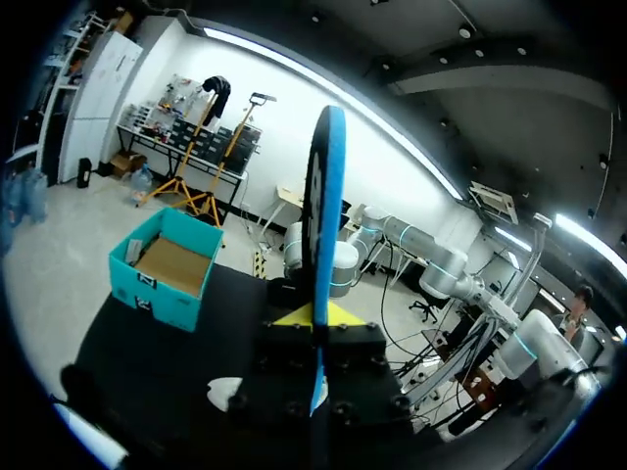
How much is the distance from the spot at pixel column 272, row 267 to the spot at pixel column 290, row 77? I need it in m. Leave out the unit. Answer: 2.99
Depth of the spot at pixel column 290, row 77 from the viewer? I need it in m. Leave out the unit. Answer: 2.68
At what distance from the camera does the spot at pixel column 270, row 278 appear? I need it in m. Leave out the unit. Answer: 2.38
